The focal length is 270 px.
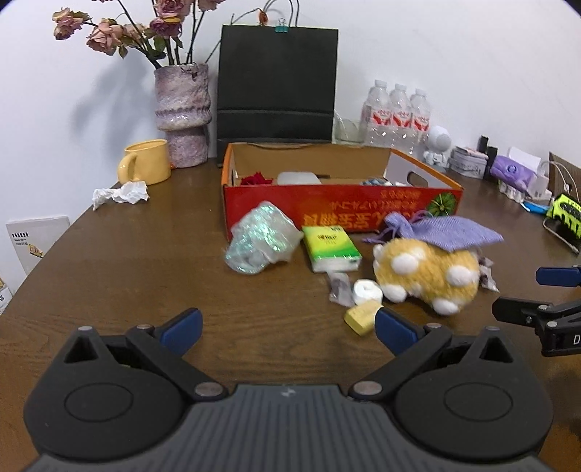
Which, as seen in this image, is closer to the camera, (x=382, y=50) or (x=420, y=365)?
(x=420, y=365)

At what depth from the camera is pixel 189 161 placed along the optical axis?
1.892ft

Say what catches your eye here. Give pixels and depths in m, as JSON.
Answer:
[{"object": "purple knitted pouch", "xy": [450, 228], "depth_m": 0.239}, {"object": "white roll", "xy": [367, 290], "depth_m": 0.239}, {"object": "green tissue pack", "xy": [330, 247], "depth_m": 0.281}, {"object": "yellow block", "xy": [361, 318], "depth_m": 0.208}, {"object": "yellow-and-white plush toy", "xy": [425, 275], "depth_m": 0.214}, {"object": "black paper bag", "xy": [275, 84], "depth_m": 0.508}]

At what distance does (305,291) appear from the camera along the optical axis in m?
0.25

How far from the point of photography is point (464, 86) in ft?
2.03

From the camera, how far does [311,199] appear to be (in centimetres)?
29.9

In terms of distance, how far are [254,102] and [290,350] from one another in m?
0.51

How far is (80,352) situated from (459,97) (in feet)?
3.18

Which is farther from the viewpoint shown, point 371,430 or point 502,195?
point 502,195

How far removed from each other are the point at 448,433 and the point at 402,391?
0.02m

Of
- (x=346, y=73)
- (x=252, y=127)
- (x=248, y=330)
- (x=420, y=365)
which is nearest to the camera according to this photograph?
(x=420, y=365)

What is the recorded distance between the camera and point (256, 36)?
1.483 feet

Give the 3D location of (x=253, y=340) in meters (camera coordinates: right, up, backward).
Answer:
(-0.028, -0.076, -0.202)

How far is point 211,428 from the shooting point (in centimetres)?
4.5

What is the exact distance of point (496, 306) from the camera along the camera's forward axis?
6.45 inches

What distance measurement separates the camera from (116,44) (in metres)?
0.32

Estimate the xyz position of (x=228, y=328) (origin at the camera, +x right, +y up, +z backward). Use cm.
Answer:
(-5.0, -6.9, -21.1)

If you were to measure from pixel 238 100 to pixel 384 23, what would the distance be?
0.47 meters
